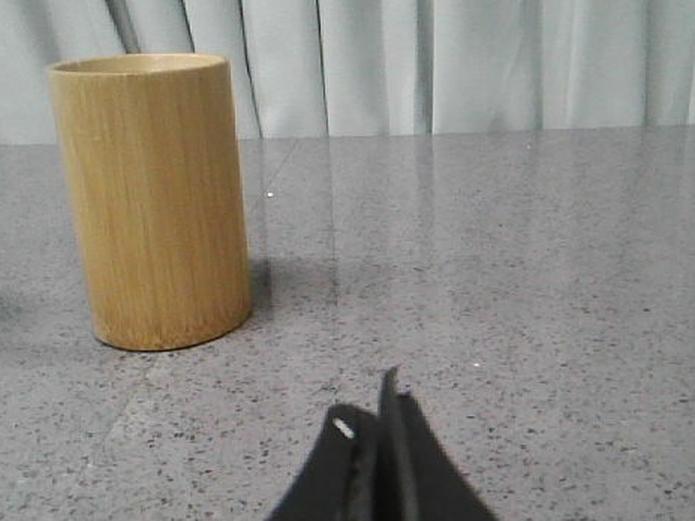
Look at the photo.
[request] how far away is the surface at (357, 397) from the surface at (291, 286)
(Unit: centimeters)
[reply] roughly 12.3 cm
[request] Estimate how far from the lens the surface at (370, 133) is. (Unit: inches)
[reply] roughly 30.2 in
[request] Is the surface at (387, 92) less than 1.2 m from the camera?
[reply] yes
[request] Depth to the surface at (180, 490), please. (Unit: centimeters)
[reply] roughly 26.0 cm
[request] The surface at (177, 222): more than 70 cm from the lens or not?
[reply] no
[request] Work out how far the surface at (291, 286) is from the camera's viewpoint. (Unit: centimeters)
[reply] roughly 41.7 cm
